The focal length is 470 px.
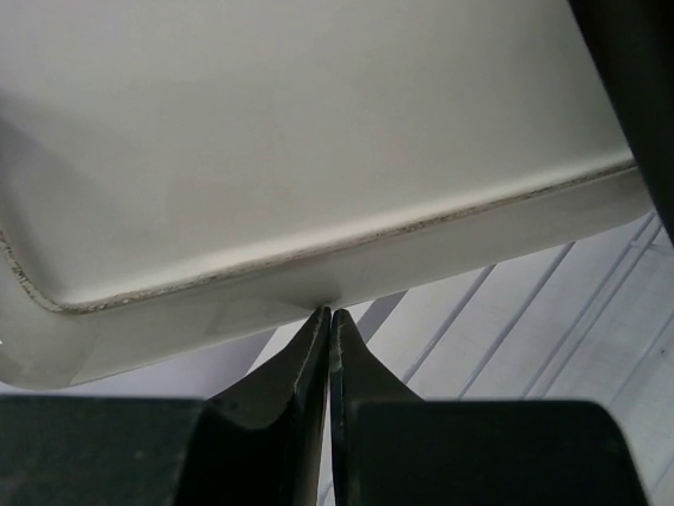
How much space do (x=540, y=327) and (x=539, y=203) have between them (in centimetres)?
15.7

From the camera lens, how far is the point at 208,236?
0.381 ft

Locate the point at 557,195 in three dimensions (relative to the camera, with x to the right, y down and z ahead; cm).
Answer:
(6.3, -1.7, 13.2)

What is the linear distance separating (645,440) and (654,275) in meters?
0.086

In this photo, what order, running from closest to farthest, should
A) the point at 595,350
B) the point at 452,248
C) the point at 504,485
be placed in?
the point at 504,485, the point at 452,248, the point at 595,350

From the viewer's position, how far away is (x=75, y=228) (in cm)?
11.1

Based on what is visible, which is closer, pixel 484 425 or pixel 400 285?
pixel 484 425

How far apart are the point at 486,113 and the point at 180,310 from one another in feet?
0.314

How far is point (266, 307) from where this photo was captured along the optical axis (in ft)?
0.428

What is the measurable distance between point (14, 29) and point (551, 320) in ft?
0.868

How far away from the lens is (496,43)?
0.124m

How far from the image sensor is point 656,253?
0.776ft

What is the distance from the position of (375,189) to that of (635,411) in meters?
0.171

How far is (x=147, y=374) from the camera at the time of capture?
536mm

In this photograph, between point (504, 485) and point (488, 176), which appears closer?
point (504, 485)

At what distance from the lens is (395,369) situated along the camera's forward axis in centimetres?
34.0

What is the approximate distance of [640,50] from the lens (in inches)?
3.75

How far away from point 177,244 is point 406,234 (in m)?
0.058

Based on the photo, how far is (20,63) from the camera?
105mm

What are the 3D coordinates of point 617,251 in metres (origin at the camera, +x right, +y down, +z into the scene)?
(0.157, -0.001, 0.255)

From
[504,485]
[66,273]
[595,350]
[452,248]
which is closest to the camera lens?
[504,485]

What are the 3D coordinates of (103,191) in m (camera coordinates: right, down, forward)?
(-0.055, -0.014, 0.111)

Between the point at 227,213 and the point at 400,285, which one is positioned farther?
the point at 400,285
